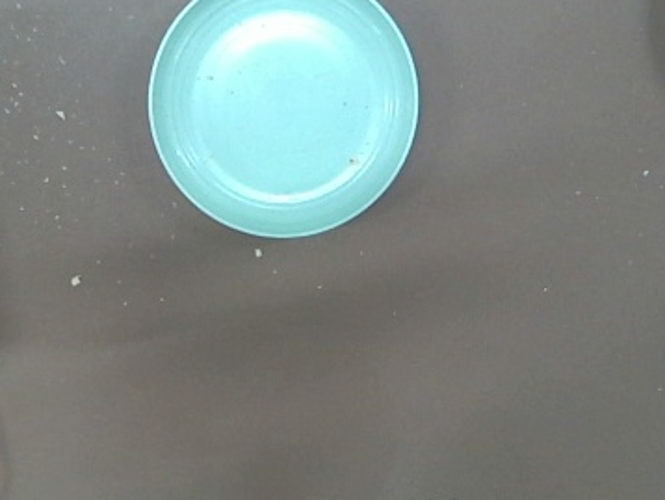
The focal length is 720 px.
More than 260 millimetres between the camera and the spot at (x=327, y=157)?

yes

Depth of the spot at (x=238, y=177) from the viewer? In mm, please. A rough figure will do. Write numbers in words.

five hundred fifty-eight millimetres

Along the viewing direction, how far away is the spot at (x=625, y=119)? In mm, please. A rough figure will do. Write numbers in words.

five hundred seventy-eight millimetres

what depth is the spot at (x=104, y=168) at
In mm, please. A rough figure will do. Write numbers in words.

five hundred fifty millimetres

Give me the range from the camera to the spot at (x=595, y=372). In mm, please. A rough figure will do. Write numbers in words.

six hundred thirty-four millimetres

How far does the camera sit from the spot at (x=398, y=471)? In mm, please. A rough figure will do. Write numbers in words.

six hundred forty-five millimetres

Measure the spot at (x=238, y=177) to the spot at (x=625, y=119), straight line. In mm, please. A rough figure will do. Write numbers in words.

three hundred three millimetres

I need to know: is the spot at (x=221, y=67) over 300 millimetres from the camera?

yes

